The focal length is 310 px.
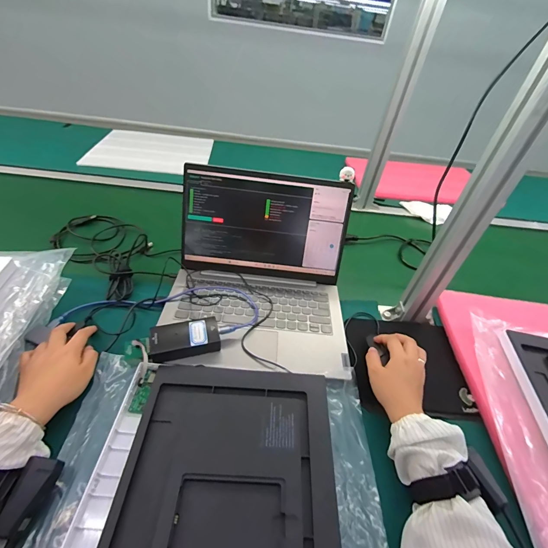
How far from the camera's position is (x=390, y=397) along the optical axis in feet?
1.435

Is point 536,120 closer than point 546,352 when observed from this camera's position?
Yes

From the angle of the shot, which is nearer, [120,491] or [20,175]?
[120,491]

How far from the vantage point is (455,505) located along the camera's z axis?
1.075 ft

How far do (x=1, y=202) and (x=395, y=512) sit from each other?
1179mm

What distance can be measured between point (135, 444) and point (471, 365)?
529 mm

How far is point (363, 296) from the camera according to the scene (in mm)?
717

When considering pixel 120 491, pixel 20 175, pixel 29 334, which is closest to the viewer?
pixel 120 491

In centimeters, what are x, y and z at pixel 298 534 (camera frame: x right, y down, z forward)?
(2.6, 27.5, 32.2)

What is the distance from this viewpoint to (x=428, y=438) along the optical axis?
373 mm

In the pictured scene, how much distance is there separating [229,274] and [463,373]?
46.2cm

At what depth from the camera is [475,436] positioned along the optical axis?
0.448m

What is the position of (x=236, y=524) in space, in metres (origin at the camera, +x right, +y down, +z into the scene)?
(-0.041, 0.270, 0.330)

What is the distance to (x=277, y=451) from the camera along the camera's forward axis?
37.9 cm

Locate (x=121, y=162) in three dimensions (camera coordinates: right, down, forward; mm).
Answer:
(-537, -392, 1075)

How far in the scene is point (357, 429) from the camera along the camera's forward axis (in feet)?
1.427

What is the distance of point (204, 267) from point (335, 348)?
0.302m

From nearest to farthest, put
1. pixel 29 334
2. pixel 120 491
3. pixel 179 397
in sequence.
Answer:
pixel 120 491 → pixel 179 397 → pixel 29 334

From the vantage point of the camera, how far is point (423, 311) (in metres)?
0.575

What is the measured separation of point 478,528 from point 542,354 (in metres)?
0.353

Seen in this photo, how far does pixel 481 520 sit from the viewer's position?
31.7 cm

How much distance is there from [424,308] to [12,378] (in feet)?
2.217

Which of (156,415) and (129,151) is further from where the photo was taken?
(129,151)
